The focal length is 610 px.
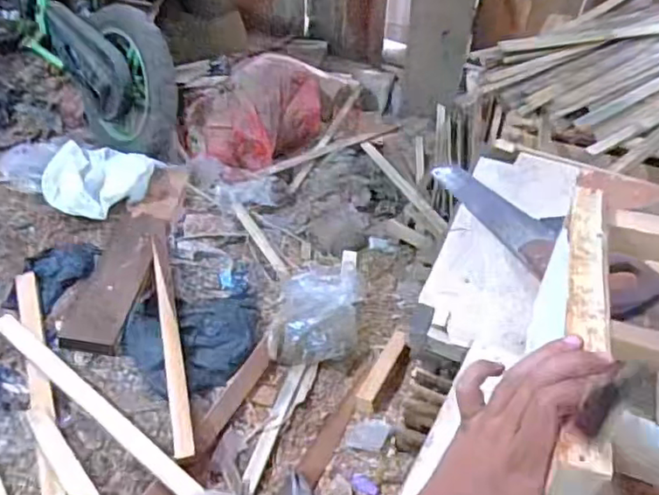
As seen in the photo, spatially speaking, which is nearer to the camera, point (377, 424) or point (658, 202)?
point (658, 202)

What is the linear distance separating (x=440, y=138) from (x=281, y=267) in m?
0.575

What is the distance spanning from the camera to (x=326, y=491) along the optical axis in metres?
0.878

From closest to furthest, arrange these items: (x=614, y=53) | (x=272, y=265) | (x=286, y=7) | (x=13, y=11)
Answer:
(x=614, y=53), (x=272, y=265), (x=286, y=7), (x=13, y=11)

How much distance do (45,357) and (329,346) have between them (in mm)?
485

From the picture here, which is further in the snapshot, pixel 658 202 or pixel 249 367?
pixel 249 367

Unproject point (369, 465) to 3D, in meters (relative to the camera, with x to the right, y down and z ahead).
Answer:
(0.060, 0.329, 0.913)

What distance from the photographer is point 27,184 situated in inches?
57.05

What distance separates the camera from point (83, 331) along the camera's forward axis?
1091mm

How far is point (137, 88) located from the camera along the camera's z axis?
1.475 metres

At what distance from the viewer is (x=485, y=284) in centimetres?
75.2

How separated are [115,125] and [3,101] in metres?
0.424

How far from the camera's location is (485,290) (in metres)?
0.748

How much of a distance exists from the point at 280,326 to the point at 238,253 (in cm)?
28.4

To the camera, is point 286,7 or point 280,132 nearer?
point 280,132

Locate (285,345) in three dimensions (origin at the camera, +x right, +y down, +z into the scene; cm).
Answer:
(-7.7, 17.3, 106.3)

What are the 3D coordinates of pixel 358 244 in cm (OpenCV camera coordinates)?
(6.4, -0.7, 132.8)

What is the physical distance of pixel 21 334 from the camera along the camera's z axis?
1.060 meters

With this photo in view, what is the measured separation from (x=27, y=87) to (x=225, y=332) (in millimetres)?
1167

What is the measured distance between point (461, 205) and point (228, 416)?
0.492 meters

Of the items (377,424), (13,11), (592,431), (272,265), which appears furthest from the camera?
(13,11)

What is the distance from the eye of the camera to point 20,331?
1064 mm

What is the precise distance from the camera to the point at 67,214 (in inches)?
52.52
